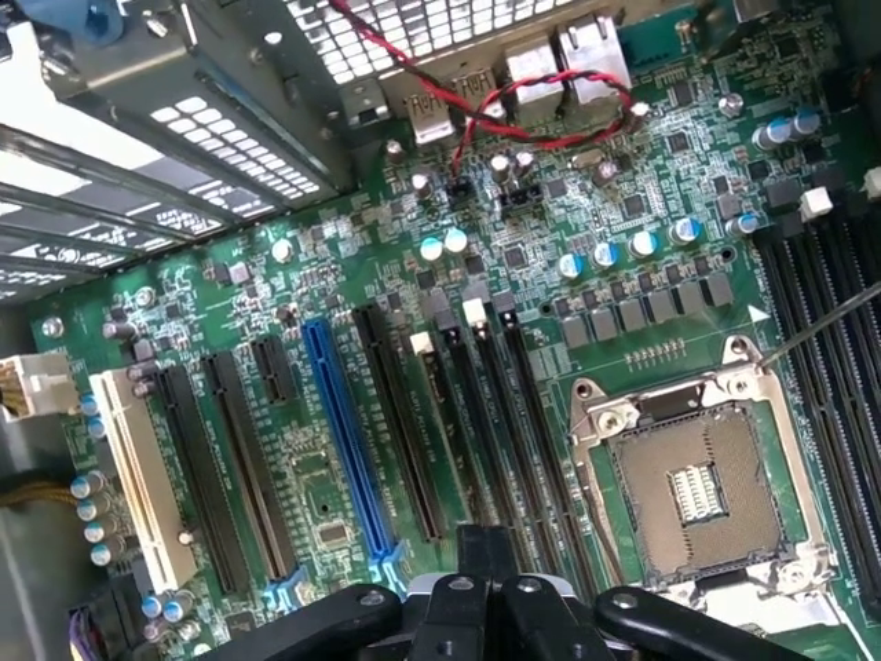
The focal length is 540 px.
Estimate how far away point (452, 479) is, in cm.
20.4
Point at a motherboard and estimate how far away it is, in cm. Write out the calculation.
Location: (518, 343)
Opposite edges: (36, 336), (781, 332)
Apparent size = sqrt((781 - 36)^2 + (336 - 332)^2) = 745 px
Physical size ≈ 28.7 cm
Distance from the camera = focal length * physical size / apparent size = 540 * 28.7 / 745 = 20.8 cm
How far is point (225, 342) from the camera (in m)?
0.21
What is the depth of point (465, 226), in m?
0.20
